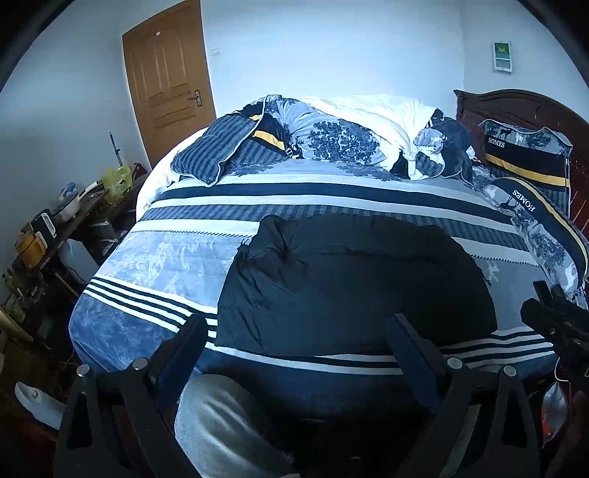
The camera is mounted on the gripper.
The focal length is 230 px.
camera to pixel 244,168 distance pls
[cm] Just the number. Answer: 100.2
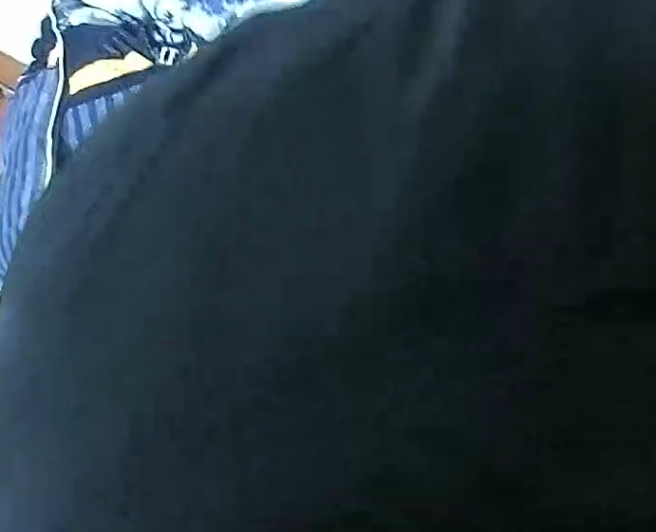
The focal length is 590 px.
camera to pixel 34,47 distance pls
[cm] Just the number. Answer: 108.1
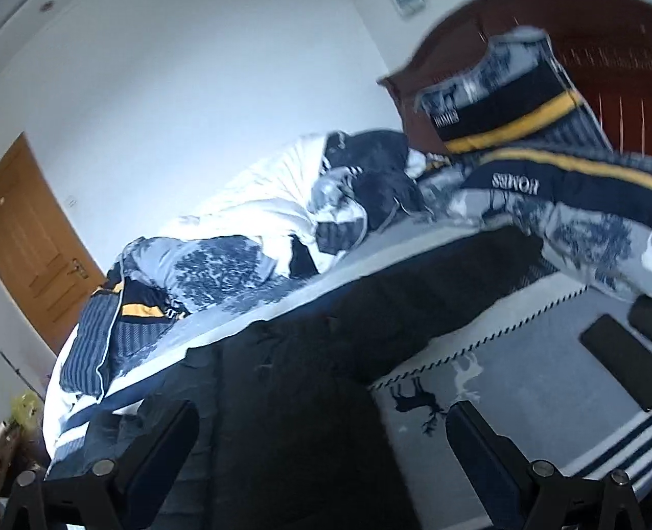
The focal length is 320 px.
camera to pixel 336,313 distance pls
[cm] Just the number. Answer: 57.2
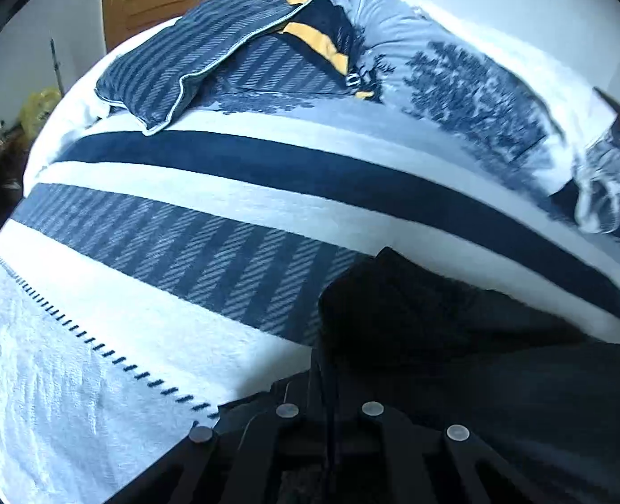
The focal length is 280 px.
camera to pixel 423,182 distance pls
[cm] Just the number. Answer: 34.1
